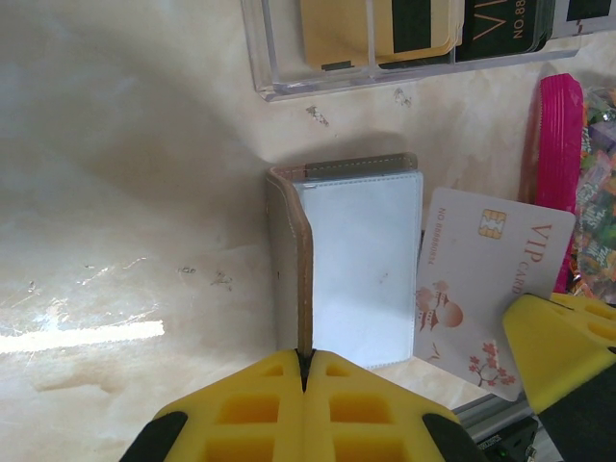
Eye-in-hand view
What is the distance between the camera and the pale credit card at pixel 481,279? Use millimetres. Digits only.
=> 161
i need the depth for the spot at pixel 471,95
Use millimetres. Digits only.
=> 223
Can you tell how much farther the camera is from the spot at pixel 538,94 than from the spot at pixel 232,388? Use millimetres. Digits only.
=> 194
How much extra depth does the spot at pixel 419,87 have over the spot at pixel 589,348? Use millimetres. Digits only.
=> 73
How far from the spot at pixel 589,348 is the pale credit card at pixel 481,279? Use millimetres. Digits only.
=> 46
